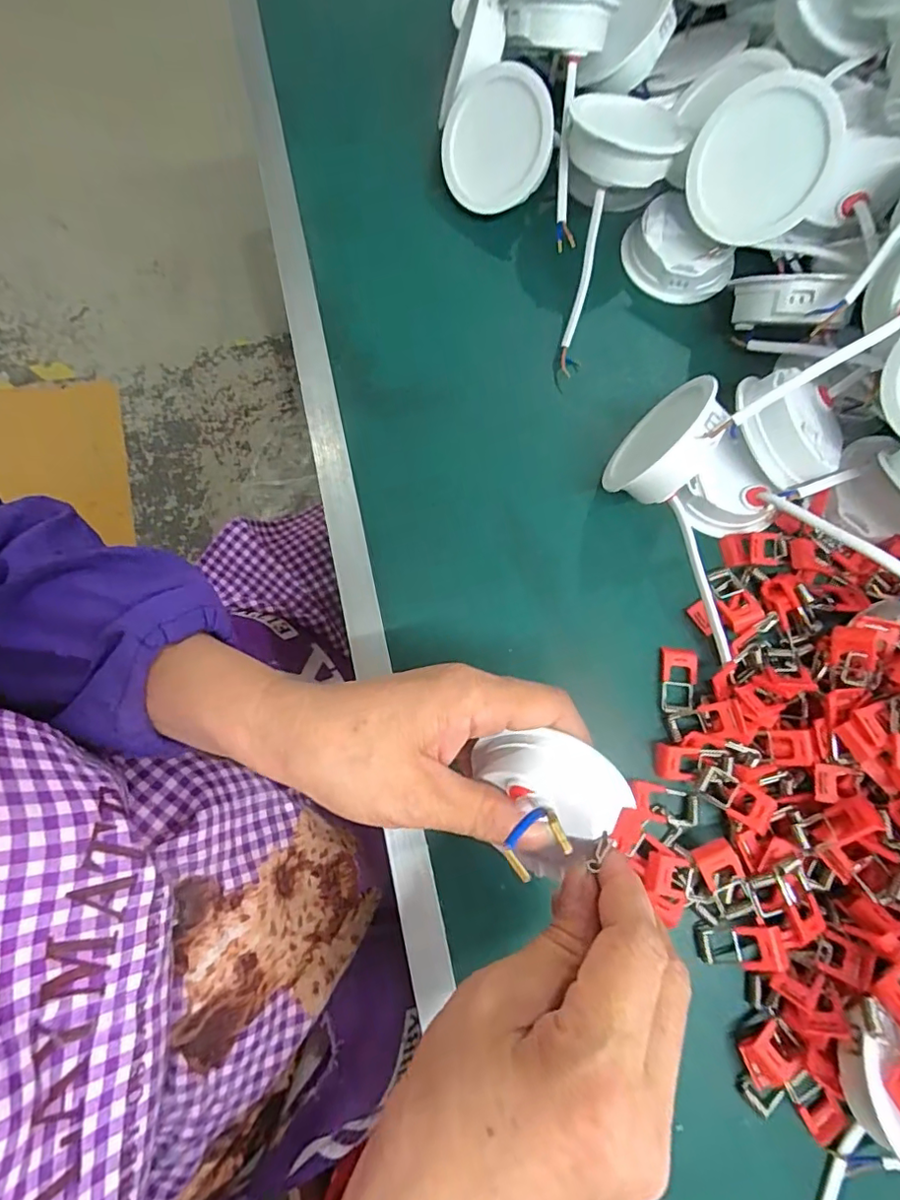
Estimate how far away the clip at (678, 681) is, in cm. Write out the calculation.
Endpoints: (680, 648), (677, 715)
Real size ≈ 3.6 cm
Size in the image = √((680 − 677)² + (715 − 648)²) = 67 px
Focal length ≈ 550 px
Depth = focal length × real size / size in the image = 550 × 3.6 / 67 = 29.6 cm
